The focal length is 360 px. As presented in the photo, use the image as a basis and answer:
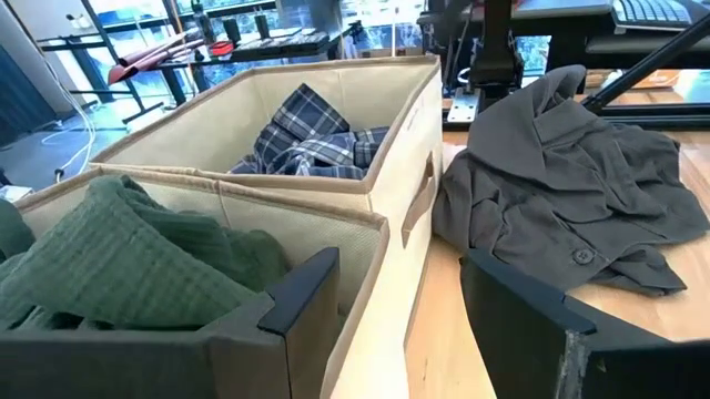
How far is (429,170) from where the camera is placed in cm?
41.9

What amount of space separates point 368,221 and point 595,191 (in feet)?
1.134

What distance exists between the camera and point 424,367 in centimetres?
35.4

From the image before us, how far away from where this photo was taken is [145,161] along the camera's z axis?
397 millimetres

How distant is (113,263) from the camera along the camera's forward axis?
0.159 m

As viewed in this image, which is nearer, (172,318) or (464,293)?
(464,293)

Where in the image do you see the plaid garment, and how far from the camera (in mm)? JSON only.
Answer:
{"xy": [305, 137], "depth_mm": 423}

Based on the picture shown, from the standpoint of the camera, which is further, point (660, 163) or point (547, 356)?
point (660, 163)

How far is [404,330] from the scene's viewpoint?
0.369 metres

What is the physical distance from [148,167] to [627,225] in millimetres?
512

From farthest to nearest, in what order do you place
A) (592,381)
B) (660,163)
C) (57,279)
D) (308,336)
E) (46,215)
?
(660,163), (46,215), (57,279), (308,336), (592,381)

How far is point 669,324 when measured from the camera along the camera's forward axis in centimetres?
34.1

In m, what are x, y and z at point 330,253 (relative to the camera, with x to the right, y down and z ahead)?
(-0.008, 0.014, 0.102)

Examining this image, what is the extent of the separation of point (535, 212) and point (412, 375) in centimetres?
23.8

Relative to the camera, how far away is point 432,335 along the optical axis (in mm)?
380

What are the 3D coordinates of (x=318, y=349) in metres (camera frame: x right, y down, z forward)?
(-0.009, 0.035, 0.085)

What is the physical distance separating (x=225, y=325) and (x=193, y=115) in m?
0.452

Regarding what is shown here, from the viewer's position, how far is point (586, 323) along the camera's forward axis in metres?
0.061
